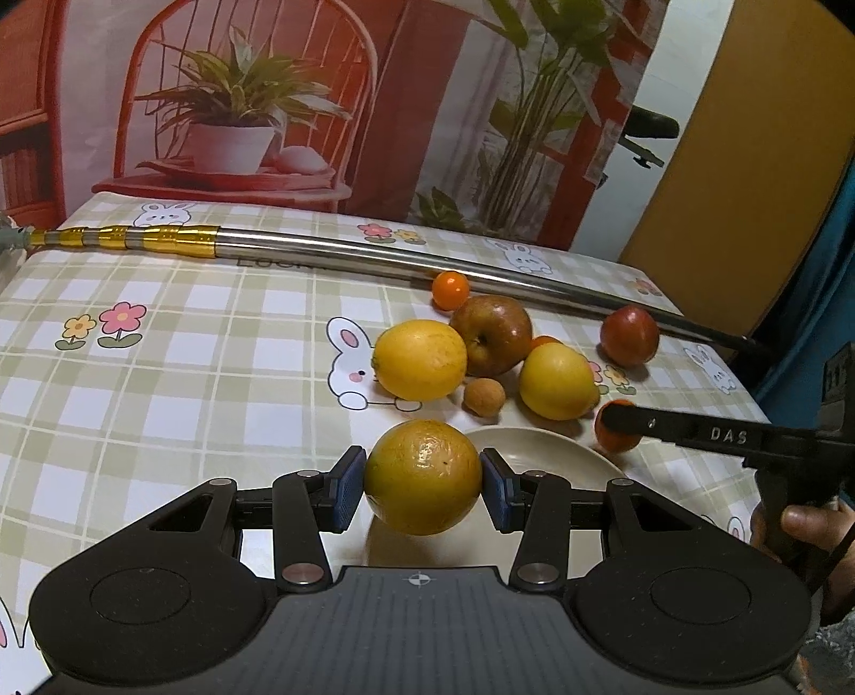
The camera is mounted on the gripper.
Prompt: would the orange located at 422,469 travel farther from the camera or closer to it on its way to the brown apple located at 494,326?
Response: farther

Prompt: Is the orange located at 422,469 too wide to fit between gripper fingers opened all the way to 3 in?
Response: no

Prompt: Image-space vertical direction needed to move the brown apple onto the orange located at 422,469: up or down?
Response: down

